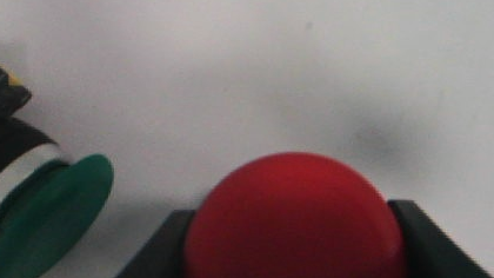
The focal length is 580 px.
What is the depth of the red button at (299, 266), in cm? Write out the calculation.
True size ≈ 3.3 cm
Edges: (186, 266), (404, 266)
Size in the image = 404 − 186 = 218 px
Depth = focal length × true size / size in the image = 580 × 3.3 / 218 = 8.8 cm
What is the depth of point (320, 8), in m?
0.195
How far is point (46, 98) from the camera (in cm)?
17.4
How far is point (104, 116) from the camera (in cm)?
17.5
